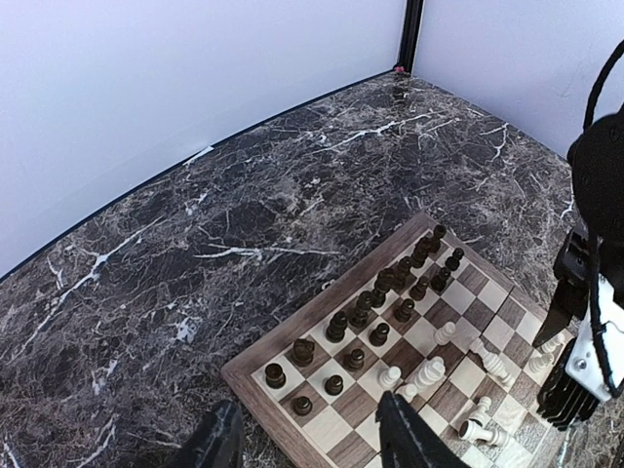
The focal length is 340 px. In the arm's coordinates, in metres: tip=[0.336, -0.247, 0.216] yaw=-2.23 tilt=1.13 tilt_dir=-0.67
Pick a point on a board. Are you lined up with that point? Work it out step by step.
Board: at (488, 309)
Going straight down, the gripper lands at: (305, 451)
Gap right in the picture ≈ 0.190 m
Gap up in the picture ≈ 0.122 m
Picture right, in the arm's axes = (cos(yaw), sin(yaw)) = (cos(-2.23), sin(-2.23)) = (-0.612, -0.790)
Picture up, in the arm's axes = (-sin(yaw), cos(yaw)) = (0.790, -0.612)
Move = gap right × picture right + gap up × picture up = 0.190 × (-0.612, -0.790) + 0.122 × (0.790, -0.612) = (-0.020, -0.225) m
Target = tip + move = (0.336, -0.247) + (-0.020, -0.225) = (0.316, -0.472) m
Distance to move = √((-0.020)² + (-0.225)²) = 0.226 m
Lined up (within 0.02 m)? 0.226 ≥ 0.02, so no
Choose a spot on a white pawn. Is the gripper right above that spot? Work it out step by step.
White pawn: at (443, 335)
Going straight down, the gripper lands at: (305, 451)
Gap right in the picture ≈ 0.125 m
Gap up in the picture ≈ 0.093 m
Picture right, in the arm's axes = (cos(yaw), sin(yaw)) = (cos(-2.23), sin(-2.23)) = (-0.612, -0.790)
Picture up, in the arm's axes = (-sin(yaw), cos(yaw)) = (0.790, -0.612)
Move = gap right × picture right + gap up × picture up = 0.125 × (-0.612, -0.790) + 0.093 × (0.790, -0.612) = (-0.003, -0.156) m
Target = tip + move = (0.336, -0.247) + (-0.003, -0.156) = (0.333, -0.403) m
Distance to move = √((-0.003)² + (-0.156)²) = 0.156 m
Lined up (within 0.02 m)? 0.156 ≥ 0.02, so no
